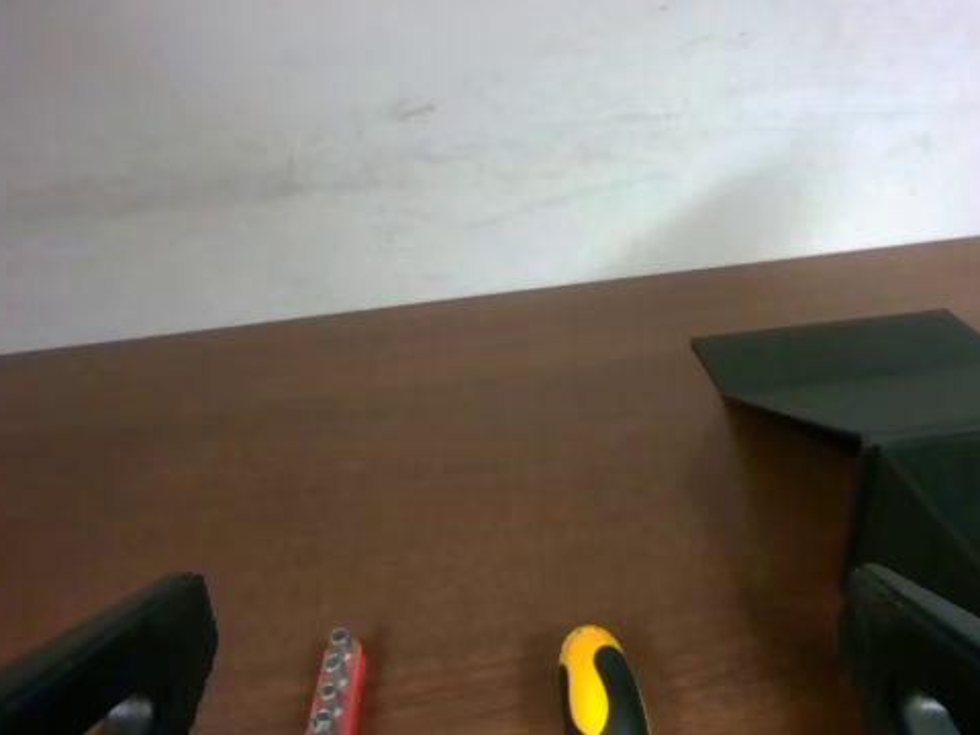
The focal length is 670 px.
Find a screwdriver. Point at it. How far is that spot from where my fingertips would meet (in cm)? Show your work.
Where the fingertips would meet: at (524, 604), depth ≈ 9.5 cm
Screwdriver: at (603, 705), depth ≈ 23.3 cm
Ahead = object depth - fingertip depth = 23.3 - 9.5 = 13.8 cm
Right of the fingertips ≈ 2.6 cm
Down from the fingertips ≈ 8.5 cm
Distance = √(ahead² + right² + down²) = √(13.8² + 2.6² + 8.5²) = 16.4 cm
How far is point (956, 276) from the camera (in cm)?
58.1
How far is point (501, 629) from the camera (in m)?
0.301
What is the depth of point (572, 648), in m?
0.256
